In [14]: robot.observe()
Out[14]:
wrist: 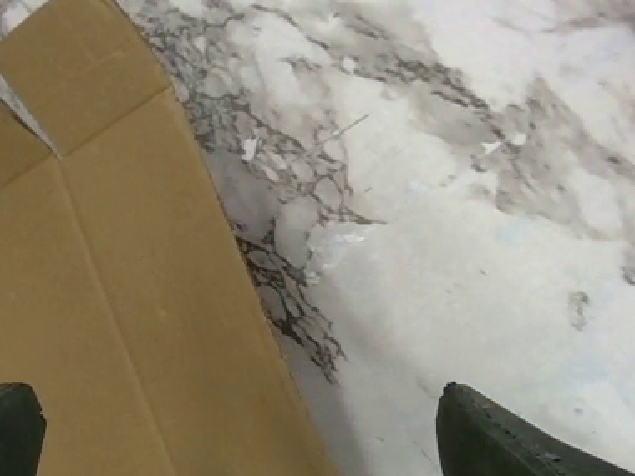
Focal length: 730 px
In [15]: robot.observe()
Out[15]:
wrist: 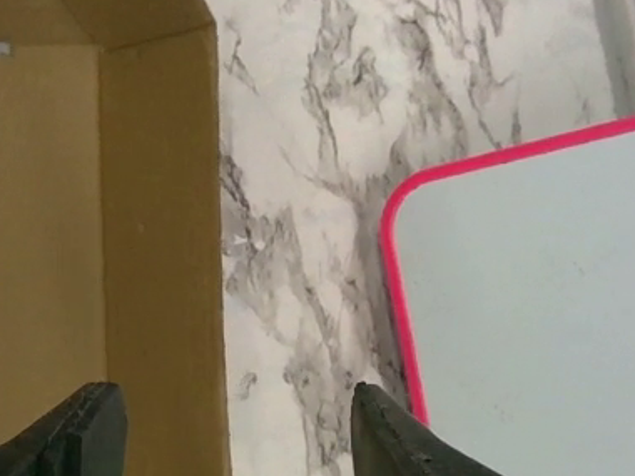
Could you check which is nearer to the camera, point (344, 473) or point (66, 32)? Point (66, 32)
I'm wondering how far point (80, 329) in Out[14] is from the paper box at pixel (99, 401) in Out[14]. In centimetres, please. 2.4 centimetres
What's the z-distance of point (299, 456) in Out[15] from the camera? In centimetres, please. 30.7 centimetres
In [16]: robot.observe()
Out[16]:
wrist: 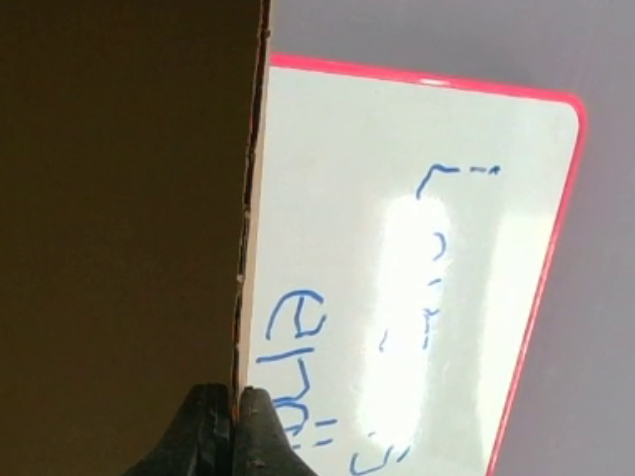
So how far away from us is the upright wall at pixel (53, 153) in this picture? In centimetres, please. 16.9 centimetres
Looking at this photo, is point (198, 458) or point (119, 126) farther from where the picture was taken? Point (119, 126)
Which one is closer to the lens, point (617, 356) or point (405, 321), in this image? Point (405, 321)
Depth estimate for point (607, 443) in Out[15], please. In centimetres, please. 28.3 centimetres
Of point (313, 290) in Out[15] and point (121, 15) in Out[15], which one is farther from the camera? Point (313, 290) in Out[15]
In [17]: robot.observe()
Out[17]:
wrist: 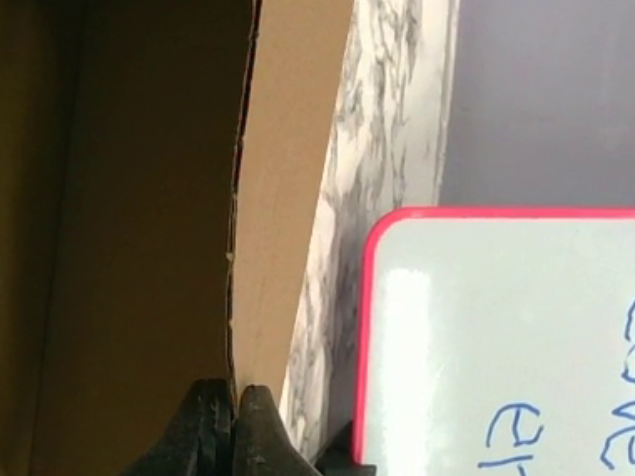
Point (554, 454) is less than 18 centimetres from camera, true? No
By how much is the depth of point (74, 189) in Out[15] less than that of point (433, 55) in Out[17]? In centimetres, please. 27.2 centimetres
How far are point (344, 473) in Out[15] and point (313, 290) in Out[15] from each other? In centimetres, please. 8.3 centimetres
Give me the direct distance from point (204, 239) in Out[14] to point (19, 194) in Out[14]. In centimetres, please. 7.2 centimetres
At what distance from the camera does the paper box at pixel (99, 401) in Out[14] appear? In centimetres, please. 22.5 centimetres
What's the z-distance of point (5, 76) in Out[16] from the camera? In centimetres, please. 16.9 centimetres
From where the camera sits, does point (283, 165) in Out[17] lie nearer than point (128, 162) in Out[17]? Yes
